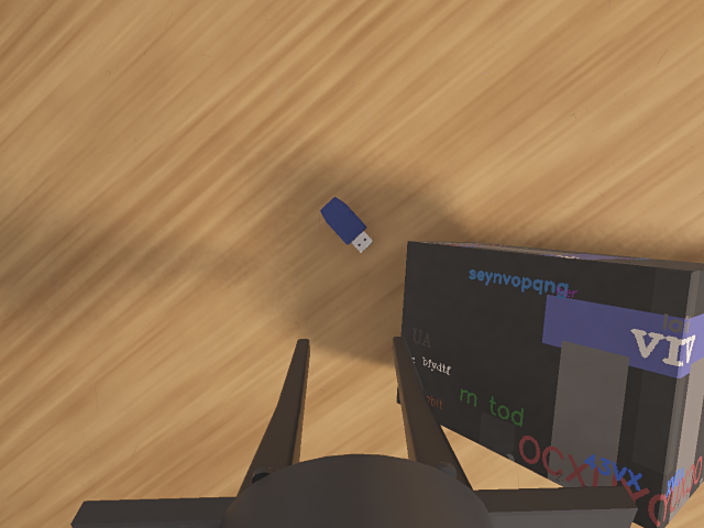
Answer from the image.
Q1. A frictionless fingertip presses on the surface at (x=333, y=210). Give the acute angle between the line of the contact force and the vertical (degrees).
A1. 5

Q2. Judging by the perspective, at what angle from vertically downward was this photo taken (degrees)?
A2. 10

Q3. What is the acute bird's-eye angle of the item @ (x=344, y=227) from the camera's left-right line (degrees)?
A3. 47

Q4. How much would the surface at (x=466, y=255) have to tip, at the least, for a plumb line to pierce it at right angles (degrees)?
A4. 42

